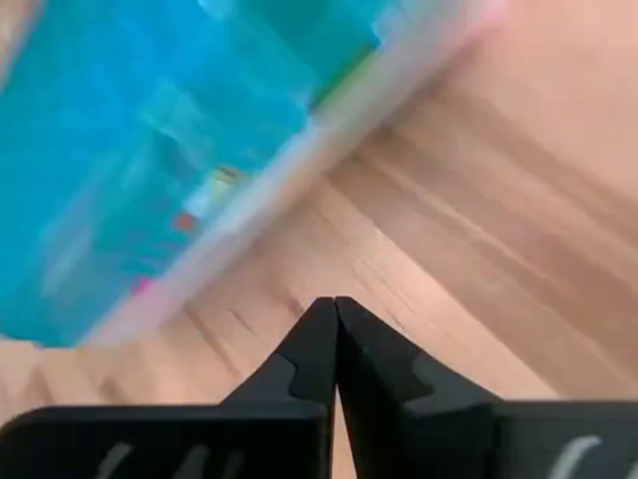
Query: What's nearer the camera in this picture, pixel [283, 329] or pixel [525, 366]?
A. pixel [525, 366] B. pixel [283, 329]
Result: A
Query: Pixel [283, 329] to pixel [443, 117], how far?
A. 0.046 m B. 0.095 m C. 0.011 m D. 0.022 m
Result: B
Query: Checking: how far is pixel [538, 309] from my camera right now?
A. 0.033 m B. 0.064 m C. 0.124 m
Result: C
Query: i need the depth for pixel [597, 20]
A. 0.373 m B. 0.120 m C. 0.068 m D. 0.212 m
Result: B
